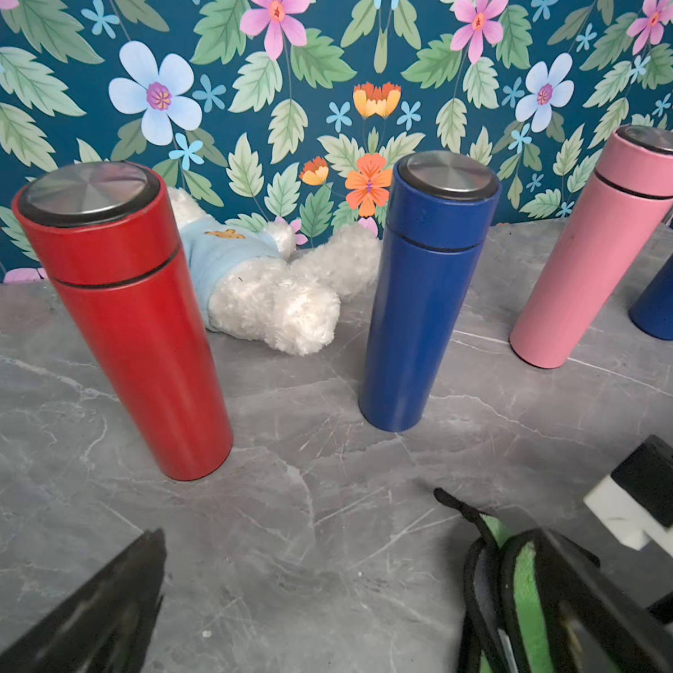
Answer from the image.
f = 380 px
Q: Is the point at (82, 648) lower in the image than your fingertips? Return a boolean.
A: true
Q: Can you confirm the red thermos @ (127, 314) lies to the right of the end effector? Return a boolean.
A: false
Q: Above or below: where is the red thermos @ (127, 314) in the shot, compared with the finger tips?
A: above
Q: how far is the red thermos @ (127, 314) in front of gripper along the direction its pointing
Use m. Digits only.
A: 0.117
